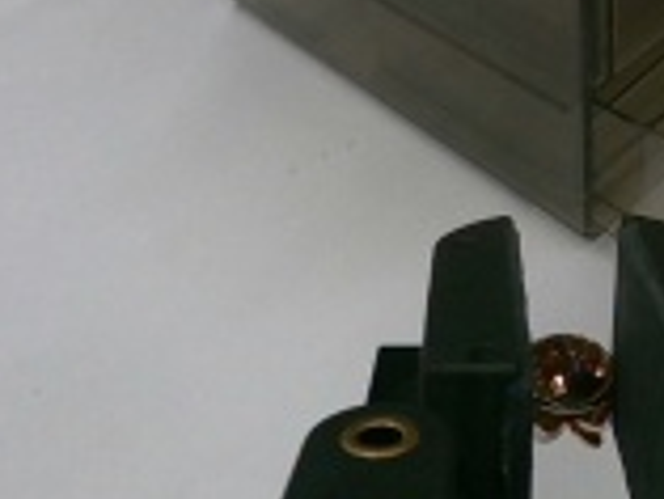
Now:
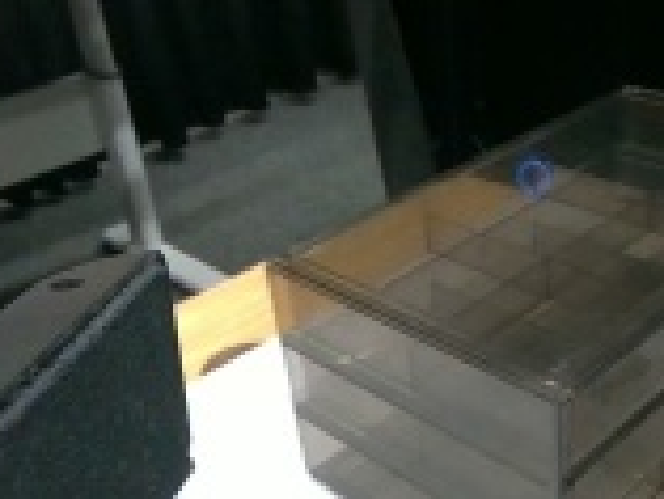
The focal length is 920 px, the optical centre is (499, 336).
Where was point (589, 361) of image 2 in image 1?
out of view
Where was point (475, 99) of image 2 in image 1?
out of view
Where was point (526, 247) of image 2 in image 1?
out of view
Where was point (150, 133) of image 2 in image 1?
out of view
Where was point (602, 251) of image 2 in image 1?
out of view
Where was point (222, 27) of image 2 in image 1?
out of view
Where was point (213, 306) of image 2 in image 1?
out of view
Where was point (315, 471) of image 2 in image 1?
out of view
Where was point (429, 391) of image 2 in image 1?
out of view
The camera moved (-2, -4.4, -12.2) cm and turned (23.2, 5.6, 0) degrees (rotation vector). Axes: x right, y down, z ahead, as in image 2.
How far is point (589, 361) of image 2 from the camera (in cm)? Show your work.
Match in image 1: out of view, so can't triangulate
Depth by eye ≈ 26.7 cm
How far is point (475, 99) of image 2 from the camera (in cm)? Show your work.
Match in image 1: out of view, so can't triangulate
Depth by eye ≈ 151.8 cm
